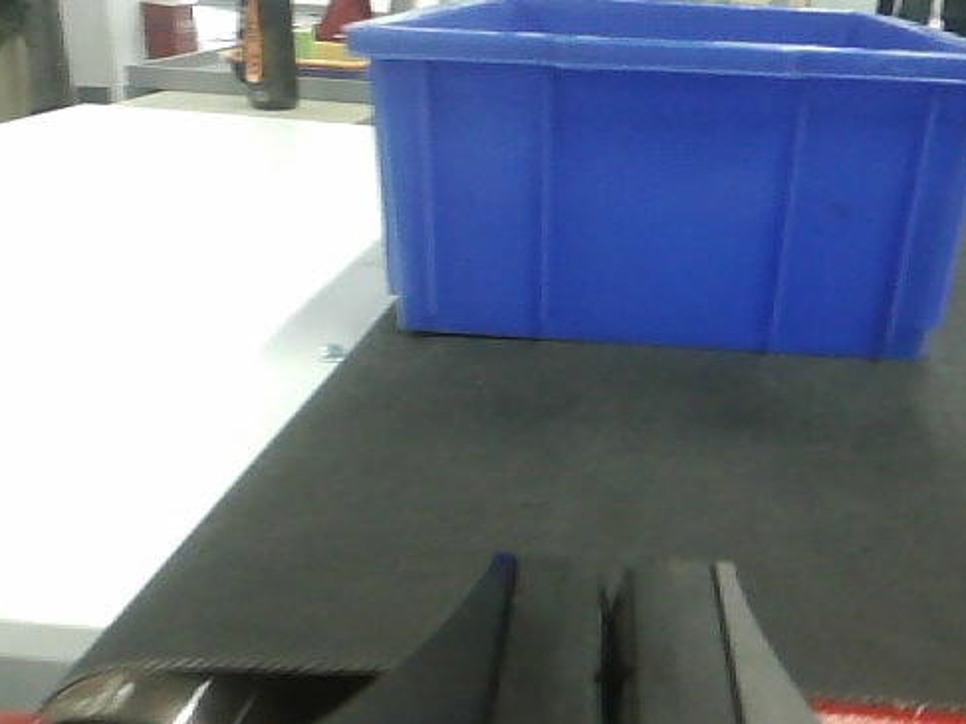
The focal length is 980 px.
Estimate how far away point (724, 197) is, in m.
0.53
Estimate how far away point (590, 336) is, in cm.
57.0
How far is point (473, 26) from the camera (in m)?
0.68
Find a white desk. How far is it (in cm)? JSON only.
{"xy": [135, 322], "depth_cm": 64.1}
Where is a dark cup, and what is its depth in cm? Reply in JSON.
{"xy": [272, 26], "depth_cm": 119.7}
